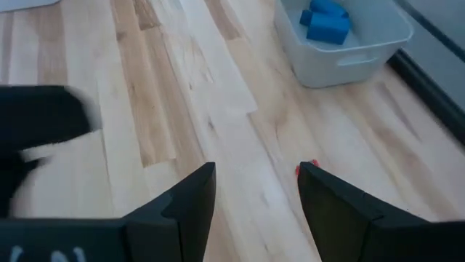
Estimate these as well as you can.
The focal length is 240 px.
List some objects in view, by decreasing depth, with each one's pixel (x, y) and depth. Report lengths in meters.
- blue block: [306, 17]; 0.401 m
- blue block: [322, 27]; 0.373 m
- translucent plastic bin: [379, 29]; 0.345 m

